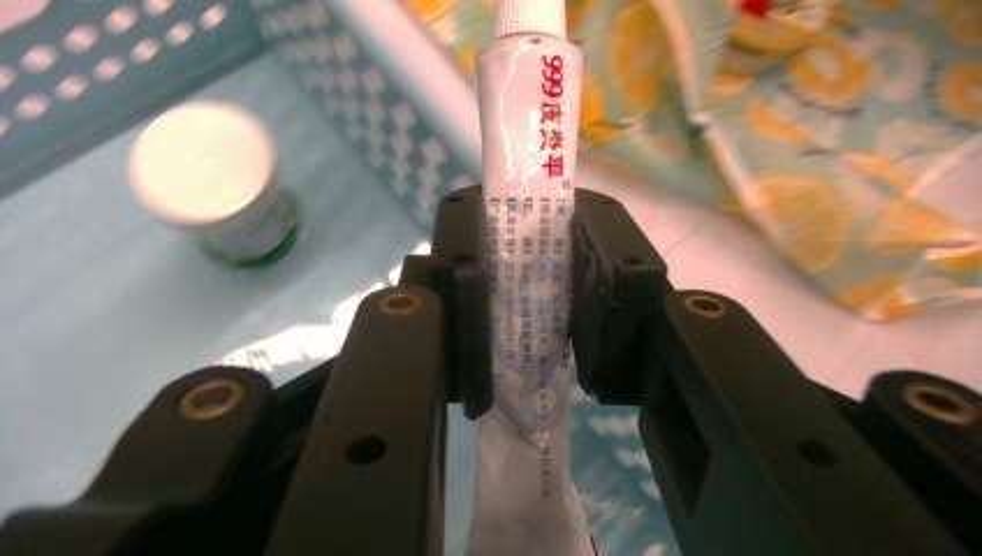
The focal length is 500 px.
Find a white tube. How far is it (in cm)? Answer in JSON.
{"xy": [529, 522], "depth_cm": 8.8}
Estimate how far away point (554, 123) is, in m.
0.088
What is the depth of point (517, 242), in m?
0.088
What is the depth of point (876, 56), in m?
0.277
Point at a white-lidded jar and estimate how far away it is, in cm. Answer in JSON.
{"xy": [202, 154], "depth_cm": 15.5}
